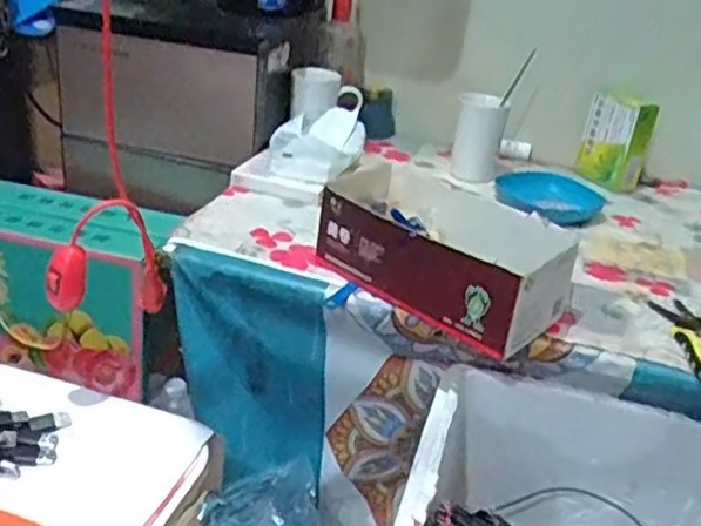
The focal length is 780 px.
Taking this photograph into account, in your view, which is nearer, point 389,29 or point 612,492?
point 612,492

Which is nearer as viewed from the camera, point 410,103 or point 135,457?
point 135,457

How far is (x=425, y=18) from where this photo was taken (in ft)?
3.964

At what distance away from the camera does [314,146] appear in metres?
1.010

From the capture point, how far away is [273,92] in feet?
3.504

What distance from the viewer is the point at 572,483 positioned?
34.11 inches

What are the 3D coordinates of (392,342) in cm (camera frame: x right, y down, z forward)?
(4.6, 8.6, 84.7)

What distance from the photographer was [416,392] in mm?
887

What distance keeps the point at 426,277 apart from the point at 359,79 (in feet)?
1.934

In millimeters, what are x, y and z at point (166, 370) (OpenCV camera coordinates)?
(-271, 158, 1135)

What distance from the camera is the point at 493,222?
2.715 feet

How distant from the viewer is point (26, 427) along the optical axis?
0.592 metres

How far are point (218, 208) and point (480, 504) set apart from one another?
48.0 cm

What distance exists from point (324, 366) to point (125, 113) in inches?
18.17

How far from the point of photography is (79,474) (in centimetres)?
56.7

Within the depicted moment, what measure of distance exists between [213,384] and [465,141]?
1.697 ft

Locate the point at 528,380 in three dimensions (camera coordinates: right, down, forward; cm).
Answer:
(18.9, 12.5, 82.7)

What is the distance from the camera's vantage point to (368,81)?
50.75 inches

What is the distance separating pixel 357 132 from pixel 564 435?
49.3 centimetres

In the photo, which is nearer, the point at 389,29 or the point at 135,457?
the point at 135,457

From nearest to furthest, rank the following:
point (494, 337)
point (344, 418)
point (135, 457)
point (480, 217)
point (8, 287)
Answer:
point (135, 457) → point (494, 337) → point (480, 217) → point (344, 418) → point (8, 287)

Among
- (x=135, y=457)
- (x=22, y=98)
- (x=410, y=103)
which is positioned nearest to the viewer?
(x=135, y=457)

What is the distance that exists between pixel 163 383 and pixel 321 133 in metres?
0.432
